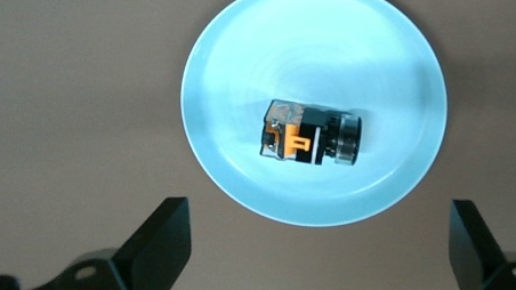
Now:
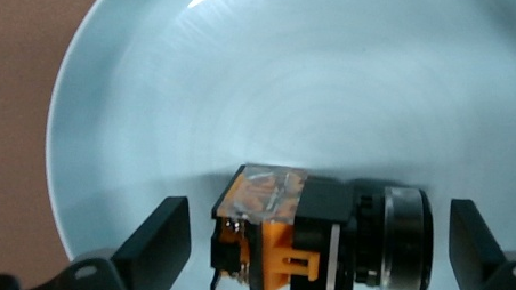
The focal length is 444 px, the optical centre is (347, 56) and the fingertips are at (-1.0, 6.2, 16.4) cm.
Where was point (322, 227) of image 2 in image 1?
[312, 128]
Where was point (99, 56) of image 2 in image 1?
[208, 44]
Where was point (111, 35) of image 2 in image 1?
[214, 36]
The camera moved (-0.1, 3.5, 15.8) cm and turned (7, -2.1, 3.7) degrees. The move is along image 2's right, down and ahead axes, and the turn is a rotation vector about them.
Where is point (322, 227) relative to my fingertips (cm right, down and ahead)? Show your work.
Match in image 1: (312, 128)
Lens distortion: small
With the camera's turn undone = (312, 128) rotated by (-7, 2.1, -3.7) degrees = (334, 187)
Shift in y = 187 - 227 = -40 px
Pixels from centre = 187 - 56 = 131 px
Depth = (focal length × move down - pixels from centre × move ahead) / shift = (444 × 3.5 - 131 × 15.8) / (-40) = (1554 - 2069.8) / (-40) = -515.8 / (-40) = 12.9 cm
Right of the camera = (x - centre x) × depth / focal length = (322 - 347) × 12.9 / 444 = -0.7 cm
Down from the camera = (y - centre y) × depth / focal length = (227 - 56) × 12.9 / 444 = 5.0 cm
Offset = (right, down, depth) - fingertips = (-0.7, 5.0, 12.9) - (-1.0, 6.2, 16.4) = (0.3, -1.2, -3.5) cm
Is that point where the fingertips would close? maybe
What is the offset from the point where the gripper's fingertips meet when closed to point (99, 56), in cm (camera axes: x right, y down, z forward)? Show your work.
Match in image 1: (208, 44)
Lens distortion: small
With the camera's turn undone = (208, 44) rotated by (-7, 2.1, -3.7) degrees = (226, 107)
Shift in x = 226 - 99 = 127 px
Pixels from centre = 226 - 347 = -121 px
Depth = (focal length × move right - pixels from centre × move ahead) / shift = (444 × (-0.1) - (-121) × 15.8) / 127 = (-44.4 - (-1911.8)) / 127 = 1867.4 / 127 = 14.7 cm
Right of the camera = (x - centre x) × depth / focal length = (99 - 347) × 14.7 / 444 = -8.2 cm
Down from the camera = (y - centre y) × depth / focal length = (56 - 56) × 14.7 / 444 = 0.0 cm
Offset = (right, down, depth) - fingertips = (-8.2, 0.0, 14.7) - (-1.0, 6.2, 16.4) = (-7.2, -6.2, -1.7) cm
Is that point where the fingertips would close? no
